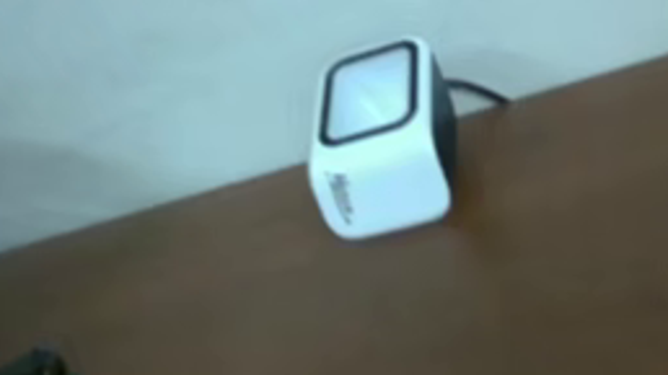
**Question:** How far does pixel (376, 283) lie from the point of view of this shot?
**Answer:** Roughly 21.2 inches.

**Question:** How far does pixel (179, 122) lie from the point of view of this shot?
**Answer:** Roughly 29.1 inches.

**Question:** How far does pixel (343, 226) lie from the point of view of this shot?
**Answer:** Roughly 22.8 inches.

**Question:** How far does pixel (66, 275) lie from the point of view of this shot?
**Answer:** Roughly 29.6 inches.

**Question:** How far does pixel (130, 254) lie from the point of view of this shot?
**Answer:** Roughly 28.7 inches.

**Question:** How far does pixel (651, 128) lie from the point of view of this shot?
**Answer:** Roughly 21.2 inches.

